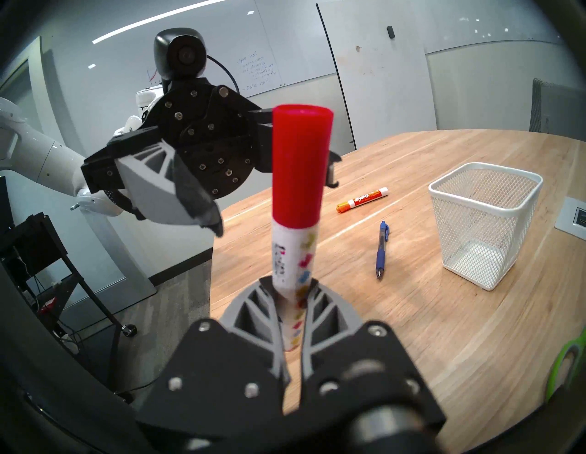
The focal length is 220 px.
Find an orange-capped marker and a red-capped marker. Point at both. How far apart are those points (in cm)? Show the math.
Orange-capped marker: pixel (362, 199), depth ≈ 47.3 cm
Red-capped marker: pixel (300, 177), depth ≈ 6.9 cm
Difference in the image plane ≈ 15.5 cm
Depth difference = 47.3 − 6.9 = 40.4 cm
Distance = √(difference in the image plane² + depth difference²) = √(15.5² + 40.4²) = 43.3 cm
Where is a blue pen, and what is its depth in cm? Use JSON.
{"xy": [381, 251], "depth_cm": 31.6}
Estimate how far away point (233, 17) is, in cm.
155.8
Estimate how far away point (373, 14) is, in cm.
170.3
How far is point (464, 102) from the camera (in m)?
2.044
